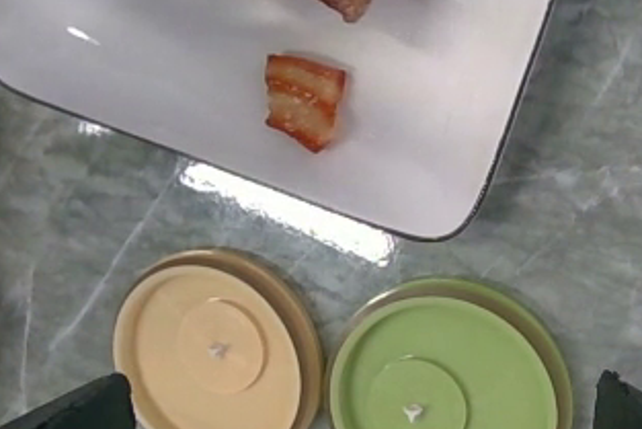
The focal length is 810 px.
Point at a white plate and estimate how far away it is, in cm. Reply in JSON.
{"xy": [163, 68], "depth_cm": 36.5}
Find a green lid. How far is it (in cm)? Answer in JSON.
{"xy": [442, 393], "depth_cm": 36.5}
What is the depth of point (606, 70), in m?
0.320
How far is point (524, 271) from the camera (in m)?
0.351
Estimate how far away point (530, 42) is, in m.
0.299
